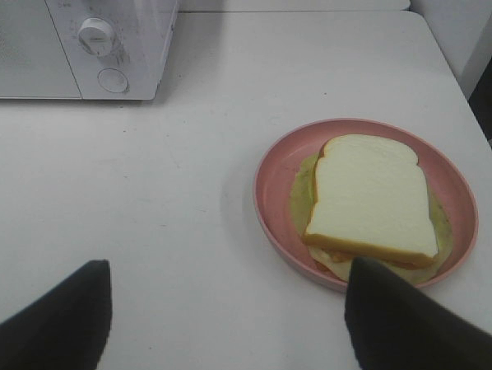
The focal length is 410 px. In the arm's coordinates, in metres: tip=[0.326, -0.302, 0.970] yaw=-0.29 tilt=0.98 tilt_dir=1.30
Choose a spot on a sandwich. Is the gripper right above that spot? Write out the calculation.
Sandwich: at (370, 199)
Going straight down, the gripper lands: below the picture
Gap right in the picture ~ 0.126 m
Gap up in the picture ~ 0.154 m
Picture right, in the arm's axes = (cos(yaw), sin(yaw)) = (cos(-0.29), sin(-0.29)) = (0.958, -0.286)
Picture up, in the arm's axes = (-sin(yaw), cos(yaw)) = (0.286, 0.958)
Move = gap right * picture right + gap up * picture up = 0.126 * (0.958, -0.286) + 0.154 * (0.286, 0.958) = (0.165, 0.111) m
New position = tip + move = (0.326, -0.302) + (0.165, 0.111) = (0.491, -0.191) m
Length of the move = sqrt(0.165**2 + 0.111**2) = 0.199 m
Lined up (within 0.02 m)? 0.199 >= 0.02, so no
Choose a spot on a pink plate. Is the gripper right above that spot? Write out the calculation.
Pink plate: at (271, 176)
Going straight down, the gripper lands: below the picture
Gap right in the picture ~ 0.047 m
Gap up in the picture ~ 0.213 m
Picture right, in the arm's axes = (cos(yaw), sin(yaw)) = (cos(-0.29), sin(-0.29)) = (0.958, -0.286)
Picture up, in the arm's axes = (-sin(yaw), cos(yaw)) = (0.286, 0.958)
Move = gap right * picture right + gap up * picture up = 0.047 * (0.958, -0.286) + 0.213 * (0.286, 0.958) = (0.106, 0.191) m
New position = tip + move = (0.326, -0.302) + (0.106, 0.191) = (0.432, -0.111) m
Length of the move = sqrt(0.106**2 + 0.191**2) = 0.218 m
Lined up (within 0.02 m)? 0.218 >= 0.02, so no
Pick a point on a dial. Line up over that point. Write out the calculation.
Dial: at (95, 35)
Going straight down, the gripper lands: below the picture
Gap right in the picture ~ -0.137 m
Gap up in the picture ~ 0.334 m
Picture right, in the arm's axes = (cos(yaw), sin(yaw)) = (cos(-0.29), sin(-0.29)) = (0.958, -0.286)
Picture up, in the arm's axes = (-sin(yaw), cos(yaw)) = (0.286, 0.958)
Move = gap right * picture right + gap up * picture up = -0.137 * (0.958, -0.286) + 0.334 * (0.286, 0.958) = (-0.036, 0.359) m
New position = tip + move = (0.326, -0.302) + (-0.036, 0.359) = (0.290, 0.057) m
Length of the move = sqrt((-0.036)**2 + 0.359**2) = 0.361 m
Lined up before the move (within 0.02 m)? 0.361 >= 0.02, so no
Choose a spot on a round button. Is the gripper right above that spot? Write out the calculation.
Round button: at (112, 80)
Going straight down, the gripper lands: below the picture
Gap right in the picture ~ -0.139 m
Gap up in the picture ~ 0.345 m
Picture right, in the arm's axes = (cos(yaw), sin(yaw)) = (cos(-0.29), sin(-0.29)) = (0.958, -0.286)
Picture up, in the arm's axes = (-sin(yaw), cos(yaw)) = (0.286, 0.958)
Move = gap right * picture right + gap up * picture up = -0.139 * (0.958, -0.286) + 0.345 * (0.286, 0.958) = (-0.034, 0.370) m
New position = tip + move = (0.326, -0.302) + (-0.034, 0.370) = (0.292, 0.068) m
Length of the move = sqrt((-0.034)**2 + 0.370**2) = 0.372 m
Lined up (within 0.02 m)? 0.372 >= 0.02, so no
